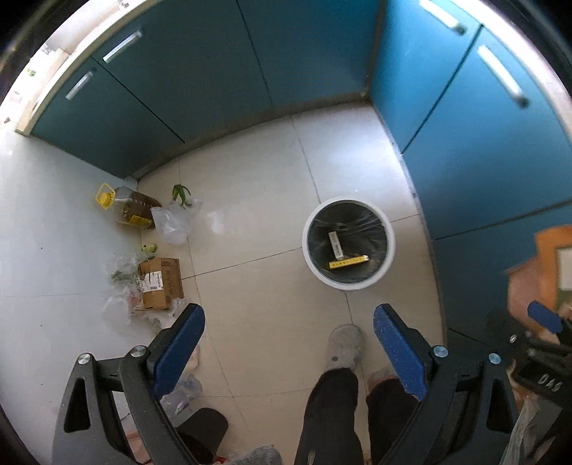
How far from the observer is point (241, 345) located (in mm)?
791

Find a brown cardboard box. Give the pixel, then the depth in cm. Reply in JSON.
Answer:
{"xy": [159, 283], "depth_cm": 72.3}

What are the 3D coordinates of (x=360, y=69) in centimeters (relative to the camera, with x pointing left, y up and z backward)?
(-27.4, 63.3, -58.2)

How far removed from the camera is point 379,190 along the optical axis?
2.511ft

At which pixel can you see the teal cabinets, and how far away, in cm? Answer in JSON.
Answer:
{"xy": [200, 64], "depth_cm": 43.7}

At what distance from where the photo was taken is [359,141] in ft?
2.611

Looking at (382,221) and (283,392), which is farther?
(283,392)

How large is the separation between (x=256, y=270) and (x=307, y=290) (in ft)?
0.680

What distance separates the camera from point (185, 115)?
635 mm

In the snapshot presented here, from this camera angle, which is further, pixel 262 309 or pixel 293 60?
pixel 262 309

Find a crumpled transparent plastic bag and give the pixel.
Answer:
[173,222]

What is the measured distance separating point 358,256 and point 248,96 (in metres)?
0.677

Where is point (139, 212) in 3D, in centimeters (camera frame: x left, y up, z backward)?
(63.0, 12.0, -76.4)

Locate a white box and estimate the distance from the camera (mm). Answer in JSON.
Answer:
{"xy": [335, 244], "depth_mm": 685}

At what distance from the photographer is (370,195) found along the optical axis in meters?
0.770

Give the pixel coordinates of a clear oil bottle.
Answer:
(131, 207)

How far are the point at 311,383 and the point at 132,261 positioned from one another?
87.7 centimetres

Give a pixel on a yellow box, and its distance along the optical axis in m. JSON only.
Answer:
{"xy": [349, 262], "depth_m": 0.636}

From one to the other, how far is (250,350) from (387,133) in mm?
1073

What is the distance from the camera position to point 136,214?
75.2 centimetres

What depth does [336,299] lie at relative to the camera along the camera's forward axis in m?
0.753

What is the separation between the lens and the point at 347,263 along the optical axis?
63.6 centimetres

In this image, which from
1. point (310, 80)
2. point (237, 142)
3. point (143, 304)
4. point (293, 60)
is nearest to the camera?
point (293, 60)
